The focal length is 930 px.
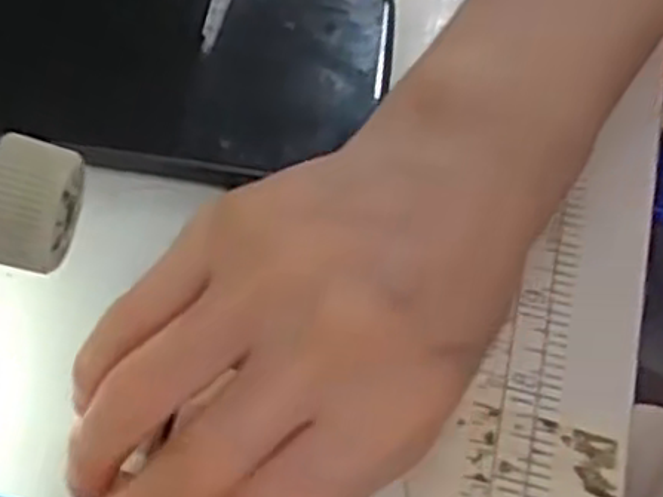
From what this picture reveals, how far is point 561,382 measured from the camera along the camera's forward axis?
277 mm

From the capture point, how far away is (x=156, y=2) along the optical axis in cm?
30.1

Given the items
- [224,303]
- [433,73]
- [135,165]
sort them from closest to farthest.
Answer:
[224,303], [433,73], [135,165]

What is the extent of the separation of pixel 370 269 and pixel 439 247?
0.02 meters

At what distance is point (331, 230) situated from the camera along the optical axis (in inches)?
8.40

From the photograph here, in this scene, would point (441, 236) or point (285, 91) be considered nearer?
point (441, 236)

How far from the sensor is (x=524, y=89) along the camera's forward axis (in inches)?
10.01

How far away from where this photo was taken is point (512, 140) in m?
0.25

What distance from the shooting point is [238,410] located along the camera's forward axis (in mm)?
205

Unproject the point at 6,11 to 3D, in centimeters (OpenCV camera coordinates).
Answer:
(-10.5, -7.7, 29.2)

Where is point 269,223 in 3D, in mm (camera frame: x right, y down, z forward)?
(-14, -6, 211)

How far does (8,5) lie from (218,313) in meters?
0.15

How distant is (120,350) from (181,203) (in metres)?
0.07

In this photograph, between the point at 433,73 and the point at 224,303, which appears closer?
the point at 224,303

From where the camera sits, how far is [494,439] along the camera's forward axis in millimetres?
266

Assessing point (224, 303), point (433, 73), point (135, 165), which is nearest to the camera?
point (224, 303)

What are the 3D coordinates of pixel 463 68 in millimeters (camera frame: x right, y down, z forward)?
(33, -46, 252)

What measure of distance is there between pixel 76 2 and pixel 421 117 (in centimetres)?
12.7

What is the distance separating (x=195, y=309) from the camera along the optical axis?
0.679ft

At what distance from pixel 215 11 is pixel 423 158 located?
0.336ft

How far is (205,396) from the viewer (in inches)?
8.08

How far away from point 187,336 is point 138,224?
0.08 metres

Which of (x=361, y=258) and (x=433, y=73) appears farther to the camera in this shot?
(x=433, y=73)
